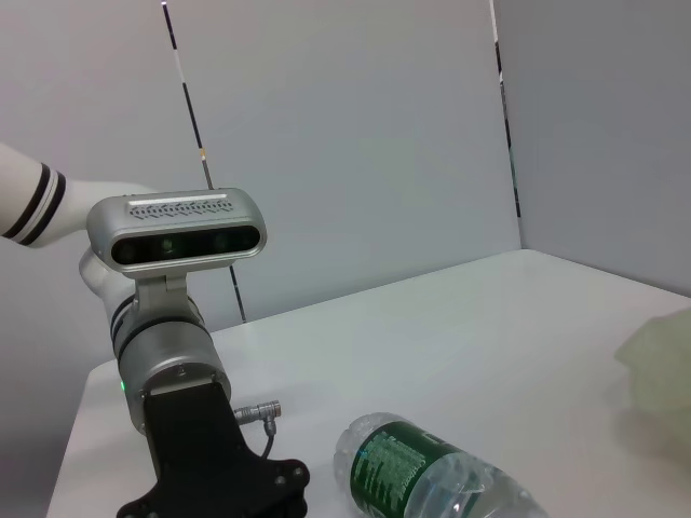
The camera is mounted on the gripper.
1. How far is the spot at 403,270 from me, looking through this camera?
A) 30 cm
B) 158 cm
C) 52 cm
D) 91 cm
D
2. Depth reading at the spot at 231,94?
A) 81 cm
B) 154 cm
C) 294 cm
D) 42 cm
A
3. Is the spot at 73,282 more distant from the camera than 200 cm?
A) Yes
B) No
B
4. Give the depth of the spot at 360,49 relative to the camera.
A) 122 cm
B) 83 cm
C) 56 cm
D) 180 cm
B
5. I'd like to know the distance between the spot at 403,270 and the spot at 231,94.
A) 33 cm
B) 60 cm
A
6. From where this photo was taken, how far away is the spot at 507,219?
A) 46 cm
B) 65 cm
C) 92 cm
D) 33 cm
C
7. Estimate the real-world distance between the spot at 73,282 and the spot at 507,219.
A) 31 cm
B) 58 cm
B
8. What distance is the spot at 570,358 from the camera at?
A) 107 cm
B) 57 cm
B
